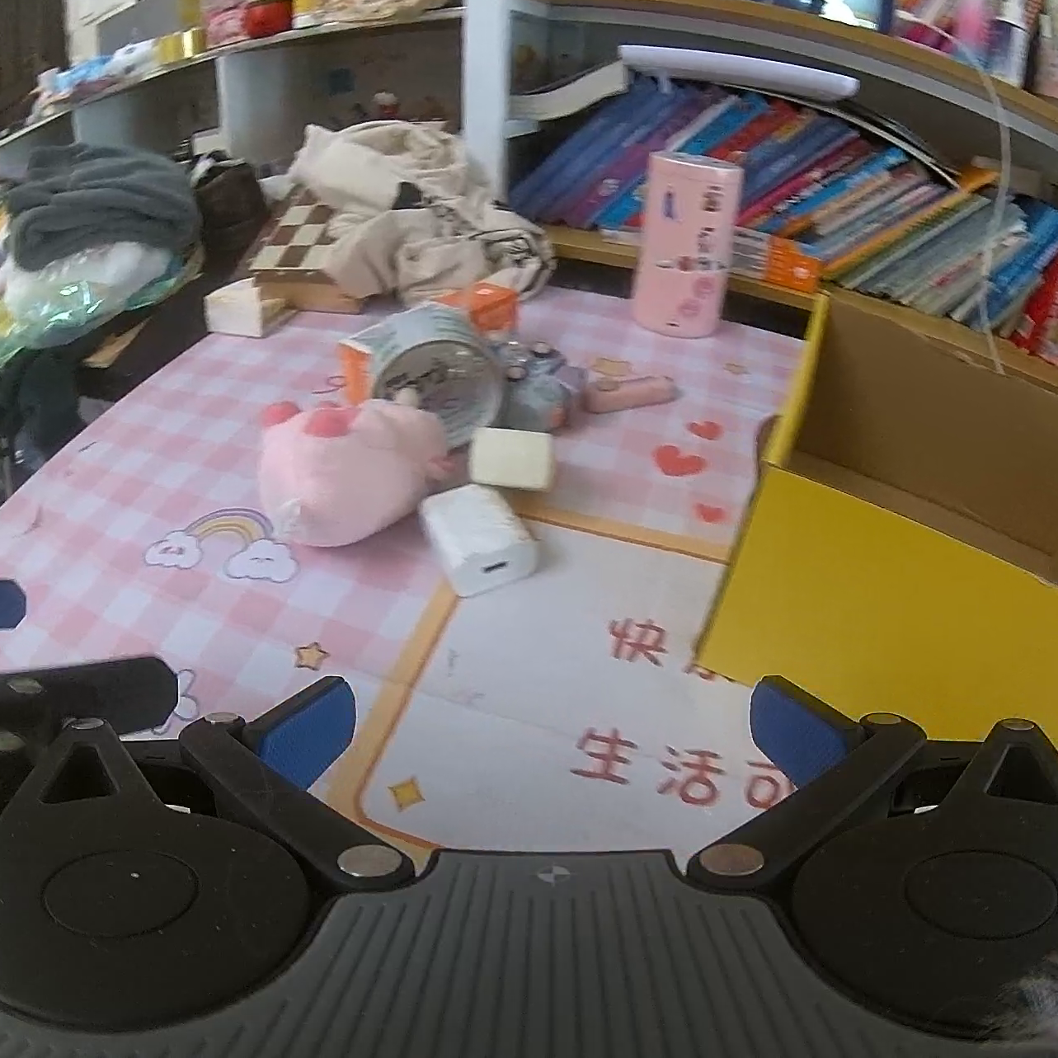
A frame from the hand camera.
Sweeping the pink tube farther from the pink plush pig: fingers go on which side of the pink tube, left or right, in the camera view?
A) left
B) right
A
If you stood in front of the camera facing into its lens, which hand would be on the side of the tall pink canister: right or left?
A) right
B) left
B
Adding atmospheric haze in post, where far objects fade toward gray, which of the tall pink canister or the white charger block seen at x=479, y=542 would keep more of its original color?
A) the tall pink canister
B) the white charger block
B
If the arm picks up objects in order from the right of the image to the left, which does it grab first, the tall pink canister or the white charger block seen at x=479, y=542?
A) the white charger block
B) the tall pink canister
B
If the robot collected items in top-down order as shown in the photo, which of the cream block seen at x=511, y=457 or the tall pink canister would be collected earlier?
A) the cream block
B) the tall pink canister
B
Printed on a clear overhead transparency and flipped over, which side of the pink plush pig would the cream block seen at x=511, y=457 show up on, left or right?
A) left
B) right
A
